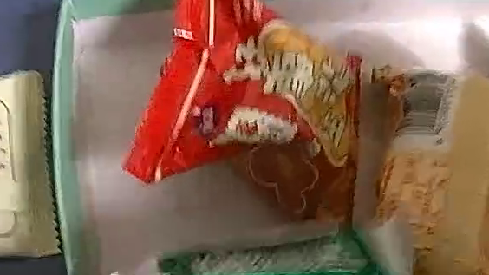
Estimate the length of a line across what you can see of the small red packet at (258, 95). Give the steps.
True size ~ 5.8 cm
Opposite edges: (162, 68), (357, 123)
Size in the image = sqrt((357 - 162)**2 + (123 - 68)**2) = 203 px
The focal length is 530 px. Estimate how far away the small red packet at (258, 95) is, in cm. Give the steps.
Depth = focal length * true size / size in the image = 530 * 5.8 / 203 = 15.1 cm
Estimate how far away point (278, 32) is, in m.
0.146
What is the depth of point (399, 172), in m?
0.148
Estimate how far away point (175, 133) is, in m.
0.134
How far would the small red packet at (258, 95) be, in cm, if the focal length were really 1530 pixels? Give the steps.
Depth = focal length * true size / size in the image = 1530 * 5.8 / 203 = 43.7 cm
